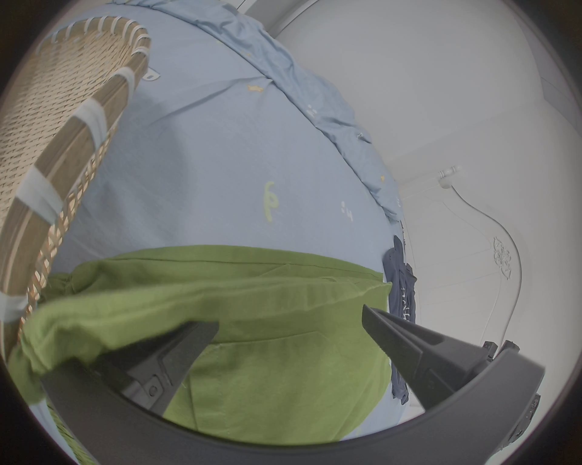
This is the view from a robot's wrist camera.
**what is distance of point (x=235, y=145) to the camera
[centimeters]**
Roughly 16.1 centimeters from the viewpoint.

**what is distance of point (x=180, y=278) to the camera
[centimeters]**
Roughly 8.8 centimeters from the viewpoint.

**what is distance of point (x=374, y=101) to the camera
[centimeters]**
Roughly 95.8 centimeters from the viewpoint.

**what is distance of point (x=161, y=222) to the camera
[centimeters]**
Roughly 9.3 centimeters from the viewpoint.

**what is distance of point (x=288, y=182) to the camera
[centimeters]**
Roughly 20.8 centimeters from the viewpoint.

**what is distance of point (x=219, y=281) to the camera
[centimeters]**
Roughly 10.6 centimeters from the viewpoint.

